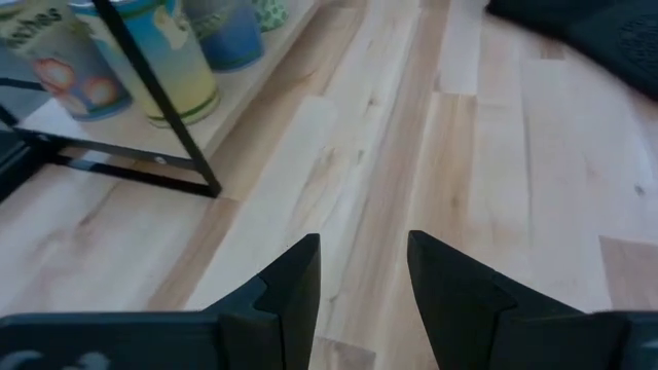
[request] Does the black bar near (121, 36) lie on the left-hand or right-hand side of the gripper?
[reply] left
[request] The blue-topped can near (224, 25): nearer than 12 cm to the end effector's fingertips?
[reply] No
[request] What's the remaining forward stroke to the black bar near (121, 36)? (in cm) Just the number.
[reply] 9.5
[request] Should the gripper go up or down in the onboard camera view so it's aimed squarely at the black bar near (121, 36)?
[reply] up
